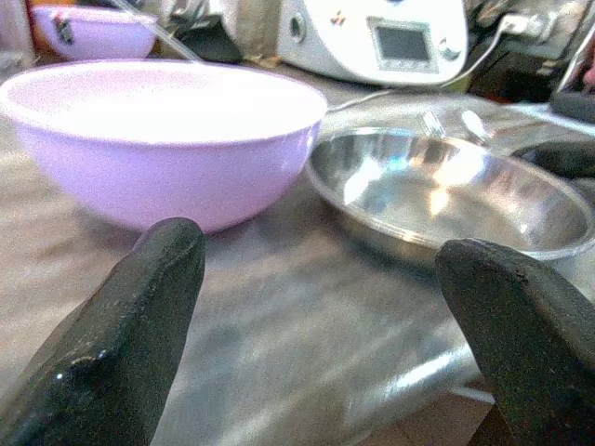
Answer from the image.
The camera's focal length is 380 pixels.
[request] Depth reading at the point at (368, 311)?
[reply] 0.155 meters
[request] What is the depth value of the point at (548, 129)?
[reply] 0.503 meters
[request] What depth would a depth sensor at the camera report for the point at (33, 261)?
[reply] 0.161 meters
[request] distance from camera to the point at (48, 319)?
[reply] 0.136 meters
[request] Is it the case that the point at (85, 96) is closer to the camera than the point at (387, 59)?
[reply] yes
